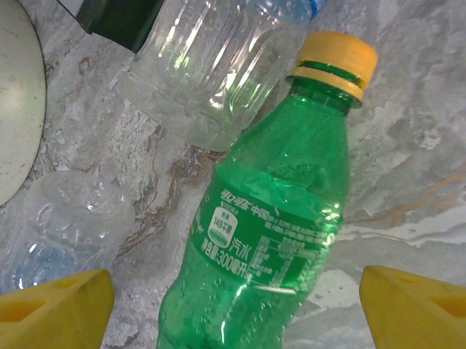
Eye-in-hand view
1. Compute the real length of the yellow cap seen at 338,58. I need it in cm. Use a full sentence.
The actual length of the yellow cap seen at 338,58 is close to 2.8 centimeters.
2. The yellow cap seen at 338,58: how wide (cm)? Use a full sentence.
For the yellow cap seen at 338,58, the width is 1.8 centimeters.
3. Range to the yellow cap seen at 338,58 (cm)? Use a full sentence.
From where the picture was taken, the yellow cap seen at 338,58 is about 10.1 centimeters away.
